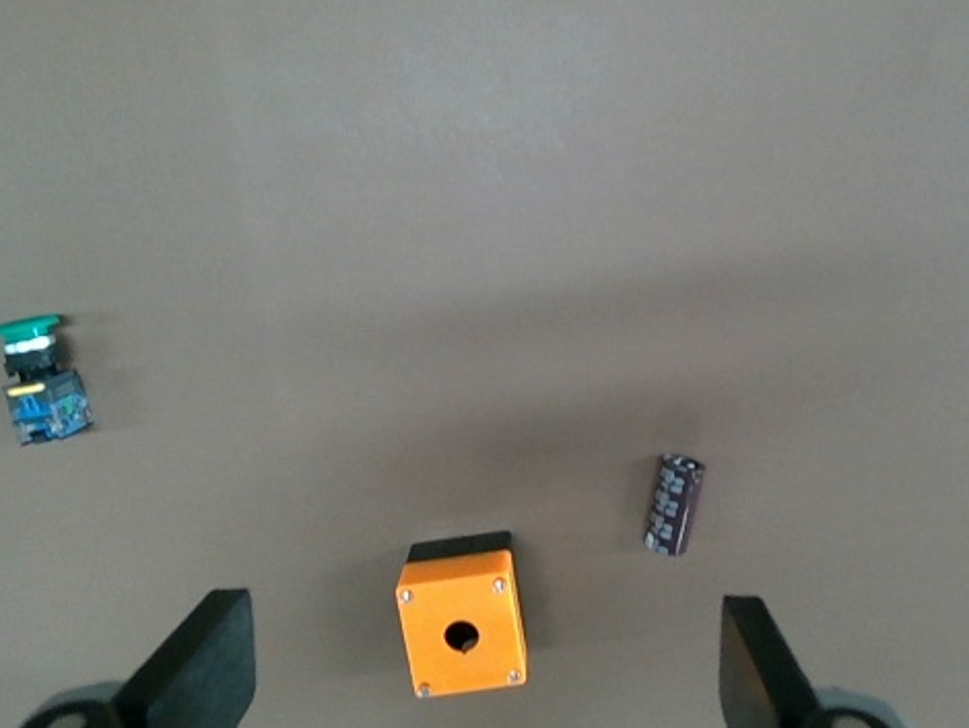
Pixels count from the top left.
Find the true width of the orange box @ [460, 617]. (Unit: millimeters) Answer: Approximately 75 mm
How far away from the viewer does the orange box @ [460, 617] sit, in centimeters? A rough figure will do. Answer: Approximately 50 cm
